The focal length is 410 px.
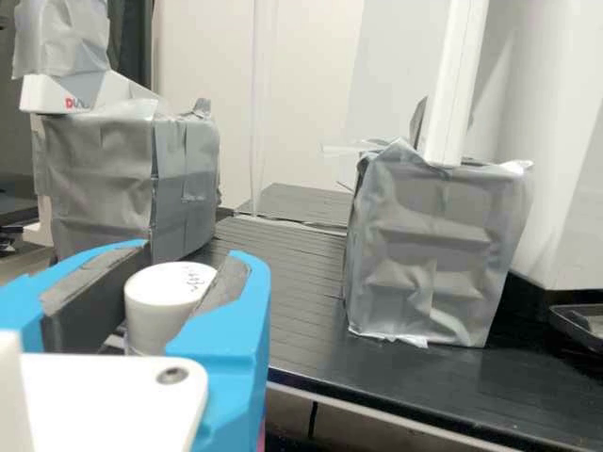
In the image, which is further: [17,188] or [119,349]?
[17,188]

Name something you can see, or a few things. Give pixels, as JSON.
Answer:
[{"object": "white cap", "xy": [168, 299]}]

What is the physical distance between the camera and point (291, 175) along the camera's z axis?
1.133 metres

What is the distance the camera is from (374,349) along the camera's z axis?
0.815 ft

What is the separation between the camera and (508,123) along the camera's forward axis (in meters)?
0.290

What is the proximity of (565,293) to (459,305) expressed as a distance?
72mm

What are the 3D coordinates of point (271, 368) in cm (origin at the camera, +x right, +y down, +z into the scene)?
(-1.8, 7.7, 22.0)

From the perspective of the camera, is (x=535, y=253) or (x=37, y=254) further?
(x=37, y=254)

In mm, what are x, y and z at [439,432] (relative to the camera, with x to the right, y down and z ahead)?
(64, 100, 200)

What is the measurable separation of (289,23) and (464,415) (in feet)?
3.435

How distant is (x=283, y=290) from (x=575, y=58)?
0.240 meters

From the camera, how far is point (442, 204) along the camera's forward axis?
241 millimetres

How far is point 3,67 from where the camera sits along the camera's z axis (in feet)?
2.822

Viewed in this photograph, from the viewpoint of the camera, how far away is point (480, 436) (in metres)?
0.195

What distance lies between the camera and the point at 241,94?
1.090 metres

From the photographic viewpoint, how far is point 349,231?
27.9 cm

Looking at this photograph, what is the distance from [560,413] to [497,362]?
1.79 inches

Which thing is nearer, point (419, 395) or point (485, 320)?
point (419, 395)
